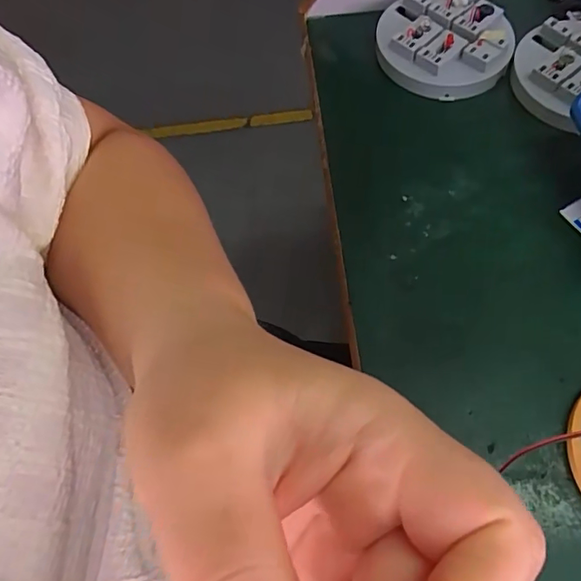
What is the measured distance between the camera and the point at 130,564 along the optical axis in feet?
0.94

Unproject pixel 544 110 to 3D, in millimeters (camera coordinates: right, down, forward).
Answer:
(185, -131, 339)

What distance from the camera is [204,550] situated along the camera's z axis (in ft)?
0.35

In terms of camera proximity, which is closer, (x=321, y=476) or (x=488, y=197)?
(x=321, y=476)

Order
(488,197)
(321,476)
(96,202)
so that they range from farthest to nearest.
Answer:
(488,197) > (96,202) > (321,476)

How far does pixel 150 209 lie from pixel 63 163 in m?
0.04

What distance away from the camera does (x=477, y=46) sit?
0.35m

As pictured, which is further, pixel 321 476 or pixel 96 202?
pixel 96 202

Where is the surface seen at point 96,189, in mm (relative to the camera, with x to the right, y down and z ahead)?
(-87, -49, 260)

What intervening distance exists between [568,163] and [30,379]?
1.054 ft

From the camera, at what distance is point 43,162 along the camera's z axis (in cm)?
25.0

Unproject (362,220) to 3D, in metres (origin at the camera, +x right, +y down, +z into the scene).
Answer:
(0.048, -0.045, 0.321)

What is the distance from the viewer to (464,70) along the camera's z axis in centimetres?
35.2

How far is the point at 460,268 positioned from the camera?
30.2cm

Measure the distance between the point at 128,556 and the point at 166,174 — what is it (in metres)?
0.20

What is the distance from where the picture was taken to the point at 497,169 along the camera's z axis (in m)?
0.33

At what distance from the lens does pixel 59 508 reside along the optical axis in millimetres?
211

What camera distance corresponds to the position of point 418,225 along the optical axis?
31.7 centimetres

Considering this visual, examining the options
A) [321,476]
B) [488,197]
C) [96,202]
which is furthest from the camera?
[488,197]

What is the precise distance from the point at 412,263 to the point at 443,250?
21 millimetres

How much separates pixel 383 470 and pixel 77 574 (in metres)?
0.17

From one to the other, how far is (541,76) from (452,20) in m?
0.08
